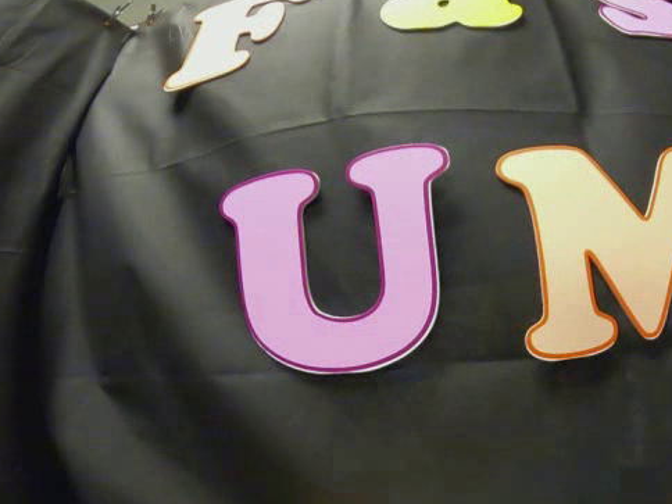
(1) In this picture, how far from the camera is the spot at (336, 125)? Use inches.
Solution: 25.5
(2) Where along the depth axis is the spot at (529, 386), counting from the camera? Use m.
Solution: 0.449
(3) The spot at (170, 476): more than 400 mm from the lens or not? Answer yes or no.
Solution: Yes.
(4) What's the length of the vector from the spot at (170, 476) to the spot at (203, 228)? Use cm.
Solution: 42.7
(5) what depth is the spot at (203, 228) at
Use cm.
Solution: 65.9
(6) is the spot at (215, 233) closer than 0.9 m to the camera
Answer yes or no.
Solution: Yes.
